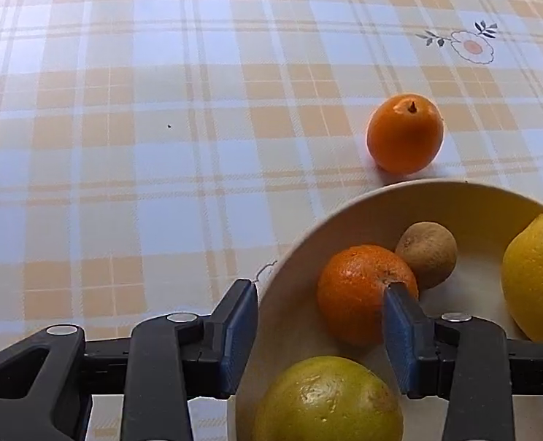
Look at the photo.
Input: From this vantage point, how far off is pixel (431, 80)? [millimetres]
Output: 295 mm
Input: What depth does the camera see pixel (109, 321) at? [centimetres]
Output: 20.0 cm
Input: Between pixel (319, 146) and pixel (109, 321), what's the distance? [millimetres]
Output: 126 mm
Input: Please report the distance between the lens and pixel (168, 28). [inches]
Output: 11.0 in
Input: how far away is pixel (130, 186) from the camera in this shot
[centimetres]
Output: 23.0 cm
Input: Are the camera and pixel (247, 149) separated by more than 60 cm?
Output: no
